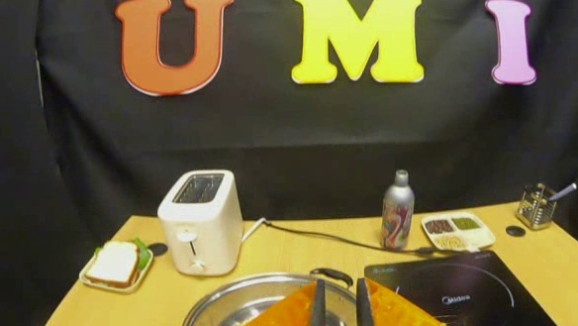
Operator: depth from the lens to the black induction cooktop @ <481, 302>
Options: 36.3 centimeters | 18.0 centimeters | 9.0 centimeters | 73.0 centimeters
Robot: 36.3 centimeters
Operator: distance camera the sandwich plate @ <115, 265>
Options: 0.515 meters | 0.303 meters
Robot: 0.515 meters
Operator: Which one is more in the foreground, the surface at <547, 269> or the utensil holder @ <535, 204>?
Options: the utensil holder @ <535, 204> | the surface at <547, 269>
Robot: the surface at <547, 269>
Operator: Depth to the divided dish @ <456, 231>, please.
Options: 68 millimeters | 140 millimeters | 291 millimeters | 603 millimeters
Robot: 603 millimeters
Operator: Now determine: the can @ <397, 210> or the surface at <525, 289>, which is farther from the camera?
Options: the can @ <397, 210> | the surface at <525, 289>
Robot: the can @ <397, 210>
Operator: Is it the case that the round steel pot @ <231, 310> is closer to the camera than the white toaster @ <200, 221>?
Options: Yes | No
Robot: Yes
